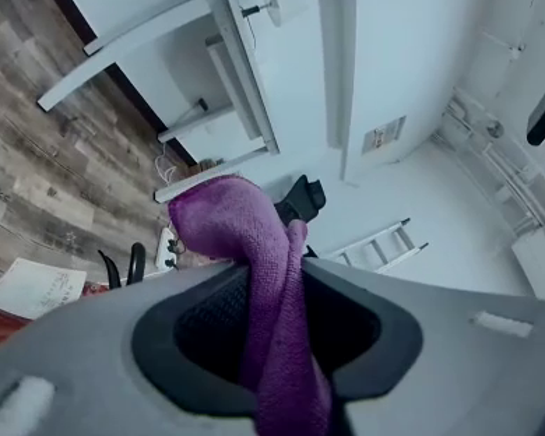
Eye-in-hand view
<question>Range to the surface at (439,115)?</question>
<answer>6.7 ft.</answer>
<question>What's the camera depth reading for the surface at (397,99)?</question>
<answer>5.1 ft.</answer>
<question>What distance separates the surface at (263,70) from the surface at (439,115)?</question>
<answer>7.9 ft.</answer>
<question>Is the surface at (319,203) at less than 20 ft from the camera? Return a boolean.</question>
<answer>True</answer>
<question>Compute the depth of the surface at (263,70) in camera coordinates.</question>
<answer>3.6 ft.</answer>
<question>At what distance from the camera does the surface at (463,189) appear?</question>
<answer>7.3 ft.</answer>
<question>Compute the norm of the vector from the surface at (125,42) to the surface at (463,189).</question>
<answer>11.2 ft.</answer>
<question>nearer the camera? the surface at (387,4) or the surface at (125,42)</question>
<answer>The surface at (125,42).</answer>
